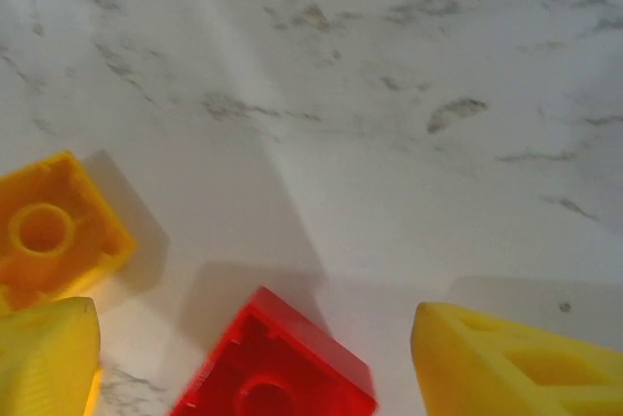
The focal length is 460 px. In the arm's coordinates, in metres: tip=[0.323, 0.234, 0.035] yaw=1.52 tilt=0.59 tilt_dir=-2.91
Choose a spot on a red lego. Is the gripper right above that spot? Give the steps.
Red lego: at (271, 371)
Where the gripper would land: (256, 324)
Error right in the image: about 0.003 m
Error up in the image: about -0.009 m
Image right, in the arm's axes = (cos(yaw), sin(yaw)) = (cos(1.52), sin(1.52)) = (0.051, 0.999)
Image up, in the arm's axes = (-sin(yaw), cos(yaw)) = (-0.999, 0.051)
Move = error right * image right + error up * image up = 0.003 * (0.051, 0.999) + (-0.009) * (-0.999, 0.051) = (0.009, 0.003) m
Target = tip + move = (0.323, 0.234) + (0.009, 0.003) = (0.332, 0.237) m
Length of the move = sqrt(0.009^2 + 0.003^2) = 0.009 m
Lined up (within 0.02 m)? 0.009 < 0.02, so yes
